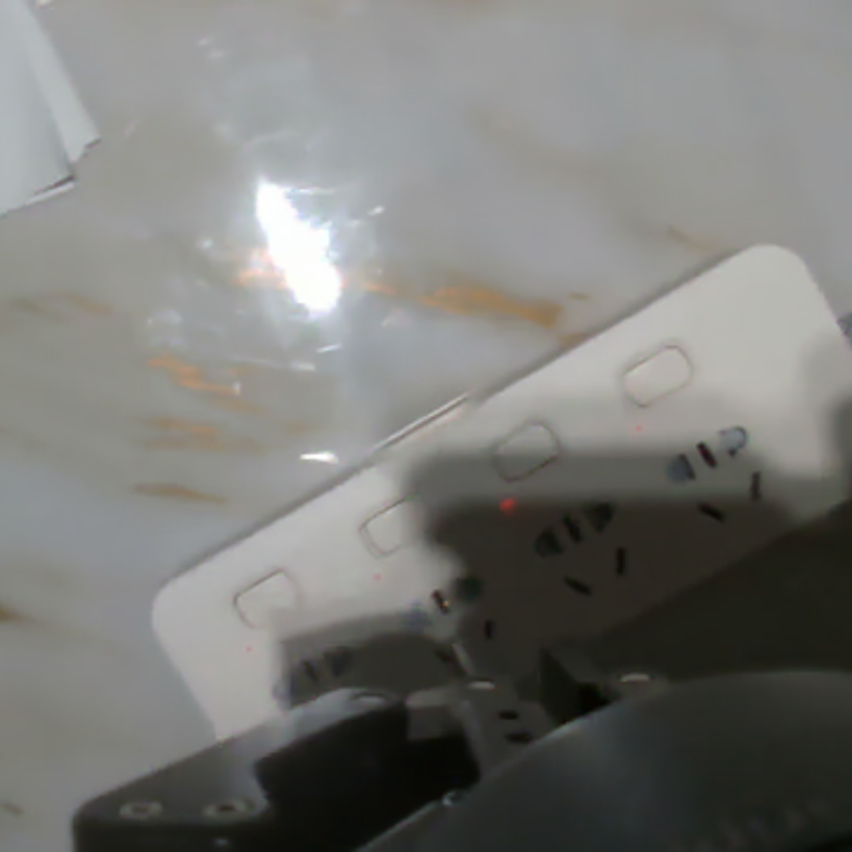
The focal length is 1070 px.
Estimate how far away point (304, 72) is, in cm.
31.6
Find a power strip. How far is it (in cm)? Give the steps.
Position in the image: (569, 498)
Edges: (198, 700), (848, 344)
Span in pixels = sqrt((848 - 198)**2 + (700 - 344)**2) = 741 px
Real span ~ 20.4 cm
Distance from the camera = focal length * real span / span in pixels = 1070 * 20.4 / 741 = 29.5 cm
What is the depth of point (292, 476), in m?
0.325
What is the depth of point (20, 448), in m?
0.326
